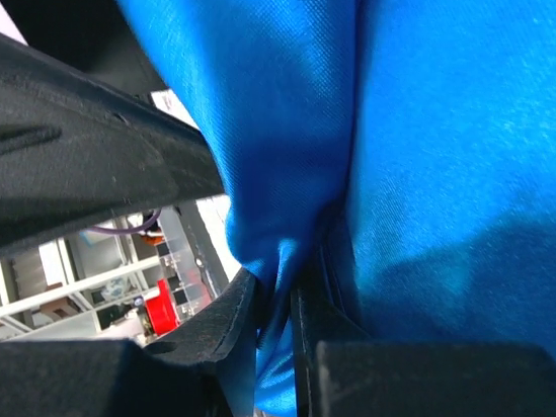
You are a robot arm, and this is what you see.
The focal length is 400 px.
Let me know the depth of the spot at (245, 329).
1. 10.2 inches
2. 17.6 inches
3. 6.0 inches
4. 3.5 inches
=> 4. 3.5 inches
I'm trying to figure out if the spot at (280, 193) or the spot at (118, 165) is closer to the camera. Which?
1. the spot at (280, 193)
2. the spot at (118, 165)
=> 2. the spot at (118, 165)
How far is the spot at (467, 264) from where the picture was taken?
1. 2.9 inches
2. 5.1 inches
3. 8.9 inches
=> 1. 2.9 inches
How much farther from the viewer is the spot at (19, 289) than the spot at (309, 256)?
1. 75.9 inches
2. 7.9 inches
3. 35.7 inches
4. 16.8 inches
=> 1. 75.9 inches
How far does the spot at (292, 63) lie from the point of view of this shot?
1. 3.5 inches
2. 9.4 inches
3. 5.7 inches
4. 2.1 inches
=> 1. 3.5 inches
